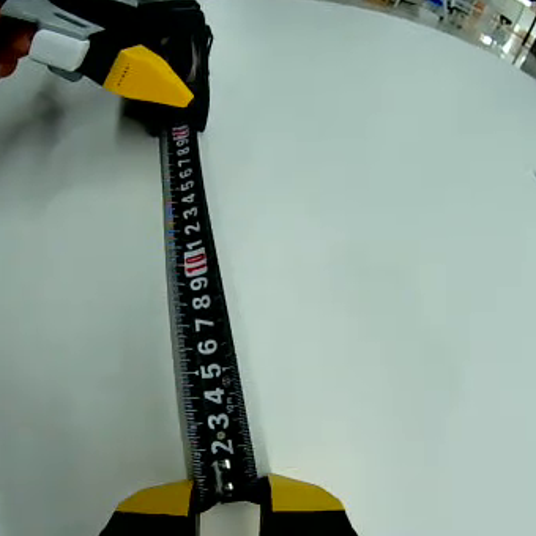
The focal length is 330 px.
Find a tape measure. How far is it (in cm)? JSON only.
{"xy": [213, 409], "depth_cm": 11.5}
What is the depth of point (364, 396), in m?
0.137
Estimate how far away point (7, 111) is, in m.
0.224
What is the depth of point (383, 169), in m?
0.185
